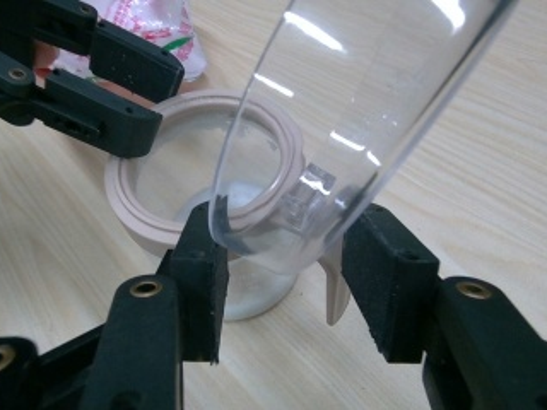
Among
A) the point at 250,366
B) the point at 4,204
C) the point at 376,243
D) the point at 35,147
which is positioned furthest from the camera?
the point at 35,147

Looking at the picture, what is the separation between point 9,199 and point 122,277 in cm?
11.5

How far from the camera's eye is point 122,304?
0.063m

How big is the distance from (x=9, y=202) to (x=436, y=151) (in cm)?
30.0

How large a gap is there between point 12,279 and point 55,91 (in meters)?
0.152

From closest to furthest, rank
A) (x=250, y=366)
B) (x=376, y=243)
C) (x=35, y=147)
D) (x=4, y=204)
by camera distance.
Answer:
(x=376, y=243)
(x=250, y=366)
(x=4, y=204)
(x=35, y=147)

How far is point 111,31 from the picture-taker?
0.518 feet

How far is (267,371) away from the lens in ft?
0.610

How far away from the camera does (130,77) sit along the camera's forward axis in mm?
164

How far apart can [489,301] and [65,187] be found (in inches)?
10.54

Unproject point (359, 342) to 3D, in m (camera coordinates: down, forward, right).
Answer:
(0.071, 0.192, 0.044)

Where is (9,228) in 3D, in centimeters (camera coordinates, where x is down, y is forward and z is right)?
(1.6, 23.9, -17.8)

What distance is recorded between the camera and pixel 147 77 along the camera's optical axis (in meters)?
0.163

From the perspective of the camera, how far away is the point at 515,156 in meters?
0.253

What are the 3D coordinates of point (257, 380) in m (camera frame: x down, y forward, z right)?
(0.087, 0.184, -0.008)

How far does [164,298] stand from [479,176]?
23.8cm

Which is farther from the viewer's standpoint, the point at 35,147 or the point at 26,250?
the point at 35,147

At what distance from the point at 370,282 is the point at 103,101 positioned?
4.24 inches

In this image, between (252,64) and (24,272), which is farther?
(252,64)

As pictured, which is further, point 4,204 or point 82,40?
point 4,204

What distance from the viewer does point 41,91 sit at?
126mm

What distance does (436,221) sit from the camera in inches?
9.02

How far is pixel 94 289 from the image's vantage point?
0.699ft
